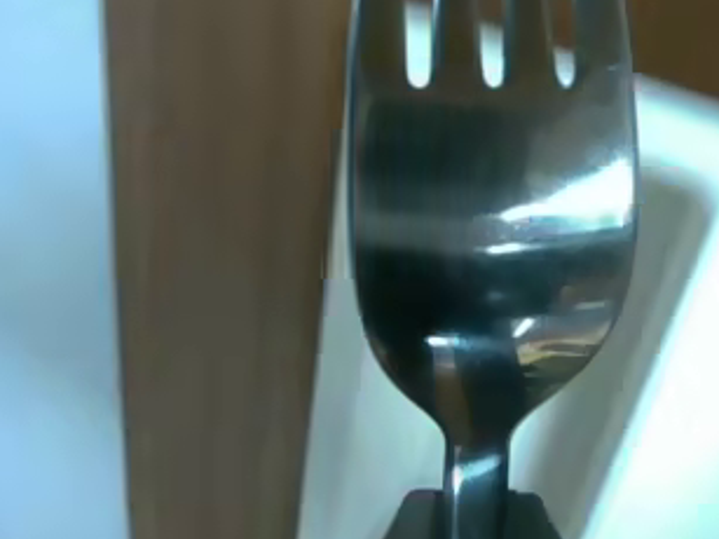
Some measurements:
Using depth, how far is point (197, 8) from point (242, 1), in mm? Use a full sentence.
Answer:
Point (197, 8) and point (242, 1) are 27 mm apart.
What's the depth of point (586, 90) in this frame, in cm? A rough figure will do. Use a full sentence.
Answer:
The camera sees point (586, 90) at a depth of 8 cm.
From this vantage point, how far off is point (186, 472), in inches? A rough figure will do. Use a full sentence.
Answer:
The estimated depth of point (186, 472) from the camera is 19 in.
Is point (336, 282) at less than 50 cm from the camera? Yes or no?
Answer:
yes
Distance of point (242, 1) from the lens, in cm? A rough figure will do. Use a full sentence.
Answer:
The distance from the camera to point (242, 1) is 32 cm.
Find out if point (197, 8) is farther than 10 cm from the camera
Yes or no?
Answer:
yes
